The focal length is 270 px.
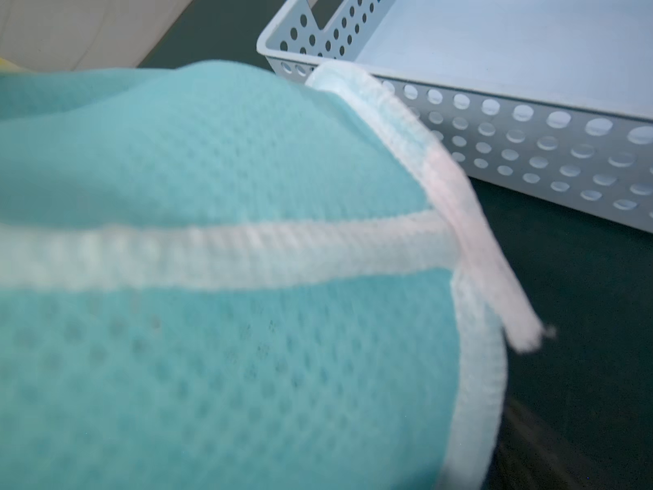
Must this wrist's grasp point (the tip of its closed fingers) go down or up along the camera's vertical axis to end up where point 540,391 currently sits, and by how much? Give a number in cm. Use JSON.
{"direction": "down", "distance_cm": 2.6}

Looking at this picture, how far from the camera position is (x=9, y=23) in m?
0.39

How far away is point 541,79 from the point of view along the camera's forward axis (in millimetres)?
211

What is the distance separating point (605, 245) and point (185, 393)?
0.23 m

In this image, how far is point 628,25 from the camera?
20.4cm

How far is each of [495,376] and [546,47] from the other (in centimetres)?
27.9

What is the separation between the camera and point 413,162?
6.3cm

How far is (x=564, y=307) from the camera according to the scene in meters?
0.16

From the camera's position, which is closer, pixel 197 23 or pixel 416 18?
pixel 416 18

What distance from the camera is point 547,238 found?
173mm

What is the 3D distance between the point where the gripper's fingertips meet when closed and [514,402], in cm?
11.8

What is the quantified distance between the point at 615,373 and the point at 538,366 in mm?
35

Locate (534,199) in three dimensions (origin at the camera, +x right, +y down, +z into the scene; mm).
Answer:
(144, -30, 184)

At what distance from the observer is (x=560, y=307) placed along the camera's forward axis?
0.16m

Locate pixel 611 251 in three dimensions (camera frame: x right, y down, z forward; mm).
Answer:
(171, 4, 159)

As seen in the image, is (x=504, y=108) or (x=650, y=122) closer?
(x=650, y=122)

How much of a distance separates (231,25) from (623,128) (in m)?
0.49

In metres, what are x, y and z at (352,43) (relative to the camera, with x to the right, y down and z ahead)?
(0.026, -0.180, 0.259)

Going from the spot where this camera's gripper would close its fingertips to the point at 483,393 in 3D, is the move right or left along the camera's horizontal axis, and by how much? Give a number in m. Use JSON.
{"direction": "right", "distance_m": 0.034}

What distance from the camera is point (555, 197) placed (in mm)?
164

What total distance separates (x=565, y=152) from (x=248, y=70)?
0.512 feet

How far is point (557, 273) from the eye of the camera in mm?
165

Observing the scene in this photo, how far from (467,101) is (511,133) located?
0.03m

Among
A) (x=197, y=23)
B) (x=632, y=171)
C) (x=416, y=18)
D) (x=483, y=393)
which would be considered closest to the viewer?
(x=483, y=393)

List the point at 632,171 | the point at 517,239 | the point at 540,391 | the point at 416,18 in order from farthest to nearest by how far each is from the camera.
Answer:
the point at 416,18
the point at 517,239
the point at 540,391
the point at 632,171

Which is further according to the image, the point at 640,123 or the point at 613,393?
the point at 613,393

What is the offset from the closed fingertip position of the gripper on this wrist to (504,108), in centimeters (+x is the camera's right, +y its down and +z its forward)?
(8.4, -11.2, 3.6)
